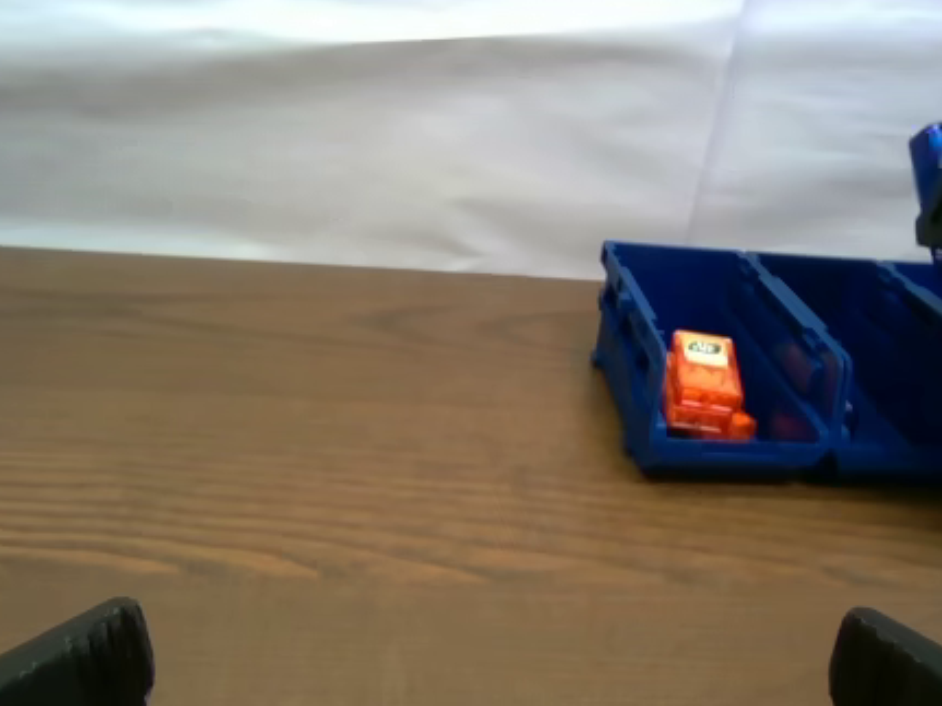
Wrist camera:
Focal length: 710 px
Input: How should I move, left or right, to get my gripper in line with the orange pack @ (702, 390)?
Output: right
Input: How far must you still advance to be level with the orange pack @ (702, 390), in cm? Just the number.
Output: 29.7
